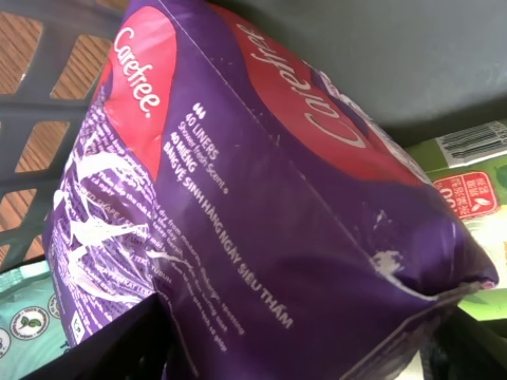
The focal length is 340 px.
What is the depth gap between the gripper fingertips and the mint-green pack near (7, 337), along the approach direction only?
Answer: 35 mm
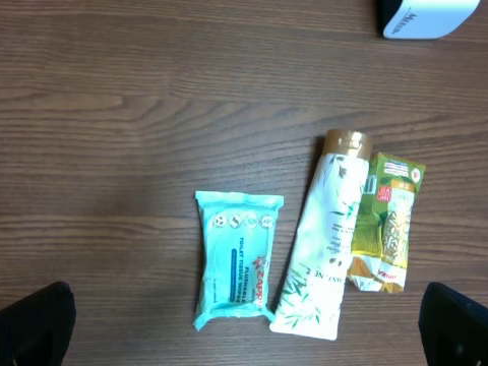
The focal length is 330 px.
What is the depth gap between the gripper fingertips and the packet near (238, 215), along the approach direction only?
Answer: 203 mm
